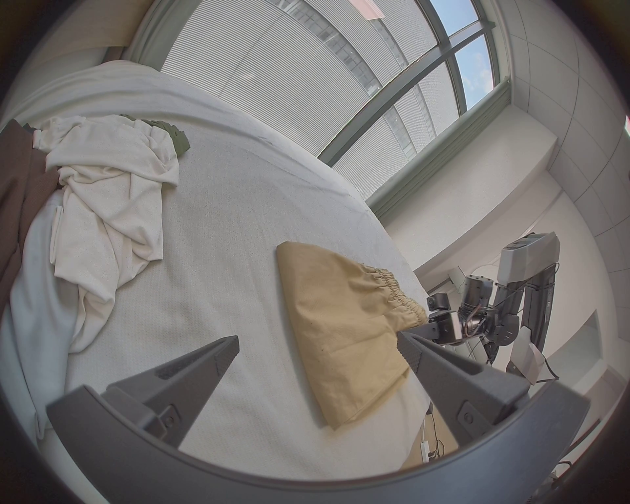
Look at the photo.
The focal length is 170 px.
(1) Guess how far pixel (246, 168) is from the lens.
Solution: 357 millimeters
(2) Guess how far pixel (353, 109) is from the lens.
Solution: 1078 millimeters
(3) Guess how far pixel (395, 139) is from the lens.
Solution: 1293 millimeters
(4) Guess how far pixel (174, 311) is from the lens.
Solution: 123 millimeters
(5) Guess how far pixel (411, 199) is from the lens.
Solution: 1837 millimeters
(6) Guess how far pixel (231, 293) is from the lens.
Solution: 176 millimeters
